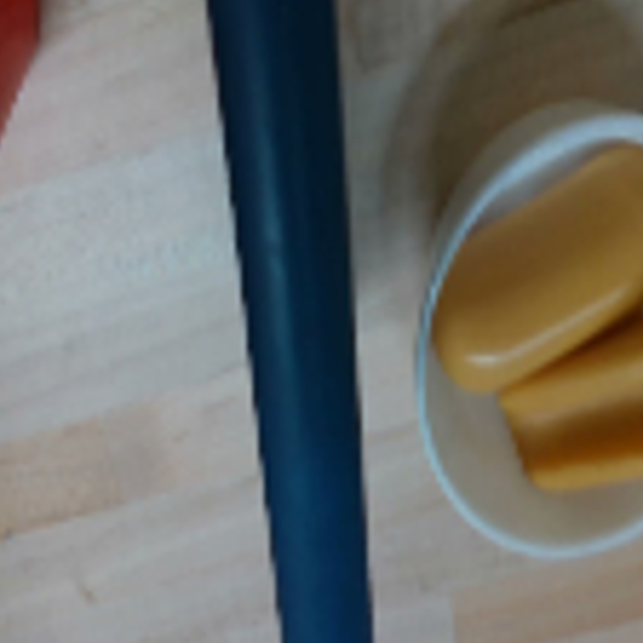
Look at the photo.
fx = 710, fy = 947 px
(1) Next, the distance between the point at (490, 100) and the point at (71, 20).
A. 0.046 m
B. 0.078 m
C. 0.134 m
Solution: C
(2) how far past the point at (54, 117) is the point at (186, 611), depth-wise
A. 0.118 m
B. 0.078 m
C. 0.052 m
D. 0.177 m
Solution: B
(3) Is the point at (490, 100) less than 0.3 m away from where the picture was taken?
A. Yes
B. No
Solution: A
